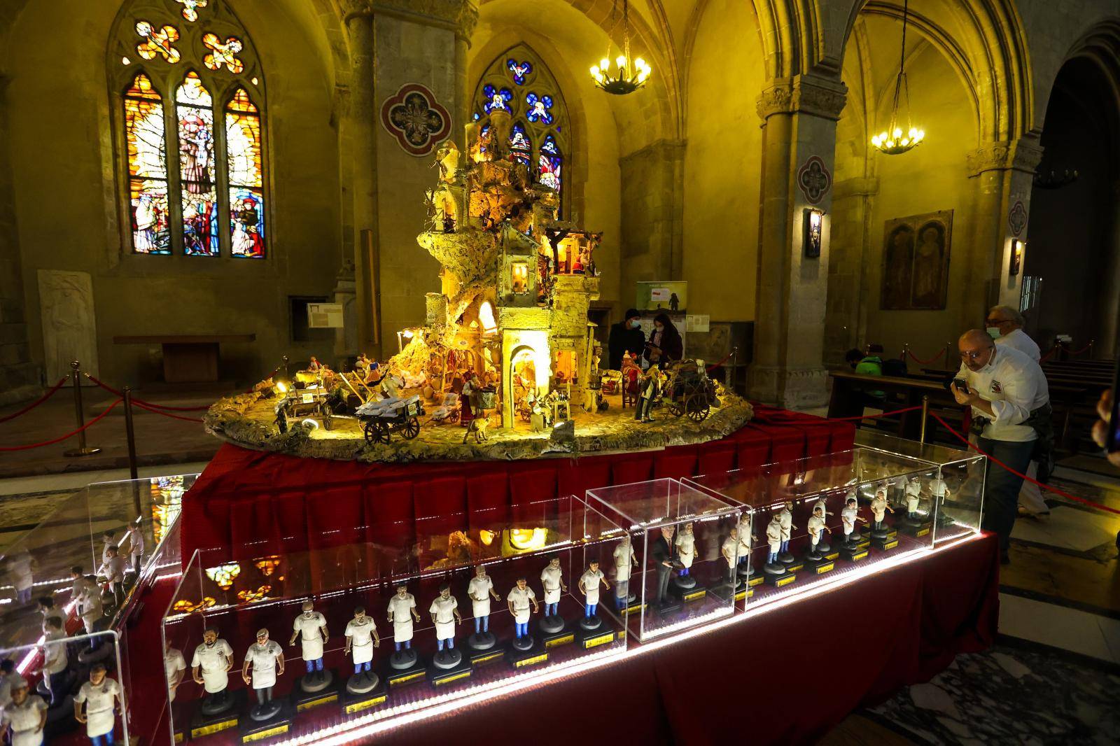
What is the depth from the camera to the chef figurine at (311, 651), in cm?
223.0
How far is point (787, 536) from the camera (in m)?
3.34
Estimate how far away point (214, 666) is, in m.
2.07
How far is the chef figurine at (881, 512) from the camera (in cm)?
374.2
